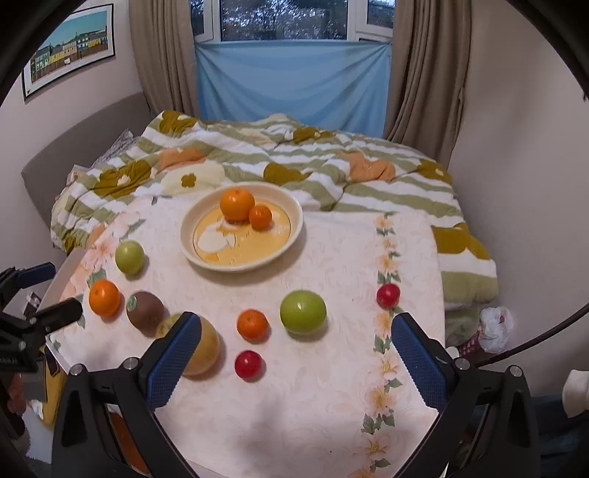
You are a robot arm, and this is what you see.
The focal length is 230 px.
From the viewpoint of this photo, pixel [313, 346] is 24.7 centimetres away.
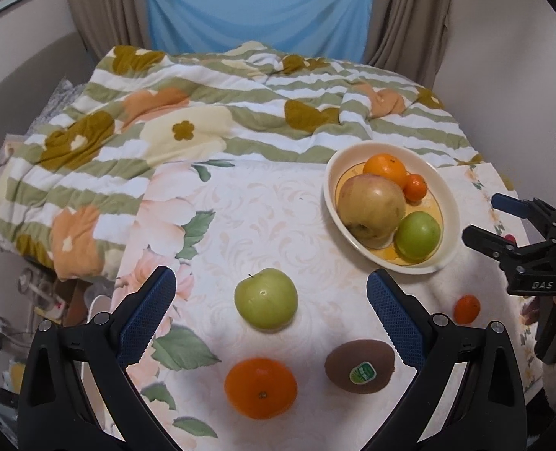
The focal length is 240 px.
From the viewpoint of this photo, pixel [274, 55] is 87.8 centimetres away.
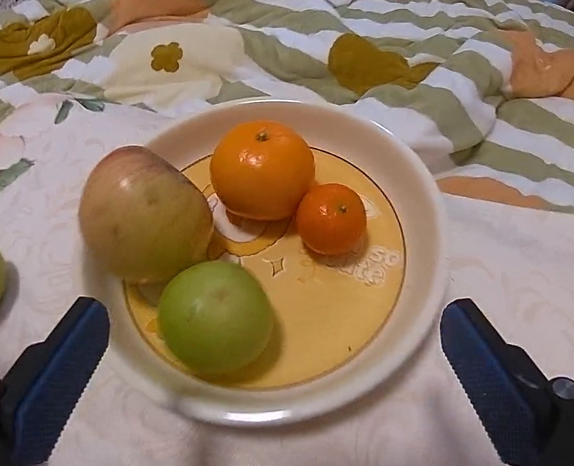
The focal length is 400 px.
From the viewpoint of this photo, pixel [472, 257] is 21.7 centimetres away.
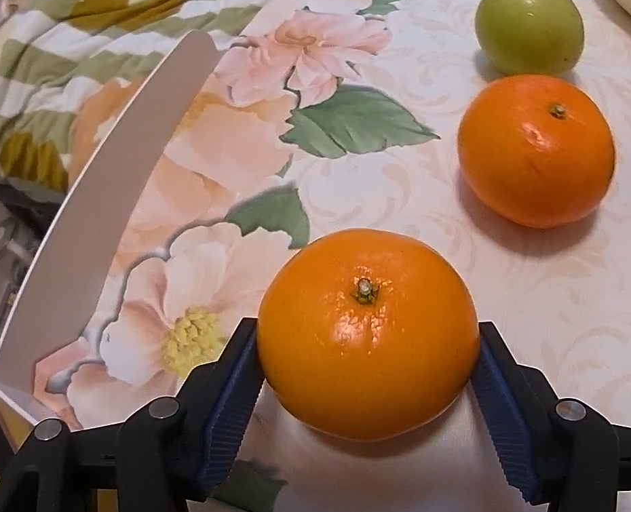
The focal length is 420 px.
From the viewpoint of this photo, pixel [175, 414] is 7.7 centimetres away.
